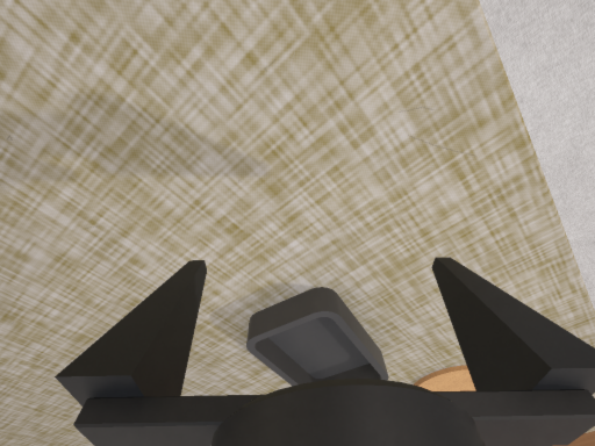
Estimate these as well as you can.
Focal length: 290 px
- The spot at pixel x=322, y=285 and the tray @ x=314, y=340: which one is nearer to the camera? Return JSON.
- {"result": "spot at pixel x=322, y=285"}
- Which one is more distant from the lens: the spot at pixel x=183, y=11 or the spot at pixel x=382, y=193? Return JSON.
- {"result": "spot at pixel x=382, y=193"}
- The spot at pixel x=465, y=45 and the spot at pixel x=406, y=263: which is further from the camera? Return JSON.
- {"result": "spot at pixel x=406, y=263"}
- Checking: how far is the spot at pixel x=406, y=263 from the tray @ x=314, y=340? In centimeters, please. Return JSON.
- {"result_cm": 9.5}
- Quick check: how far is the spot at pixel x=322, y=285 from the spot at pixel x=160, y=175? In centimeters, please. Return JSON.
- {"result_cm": 11.8}
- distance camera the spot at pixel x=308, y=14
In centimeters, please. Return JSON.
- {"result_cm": 10.9}
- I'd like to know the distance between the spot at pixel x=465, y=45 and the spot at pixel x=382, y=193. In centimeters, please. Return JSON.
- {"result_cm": 7.1}
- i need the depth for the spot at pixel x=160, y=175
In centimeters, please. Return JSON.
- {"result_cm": 14.5}
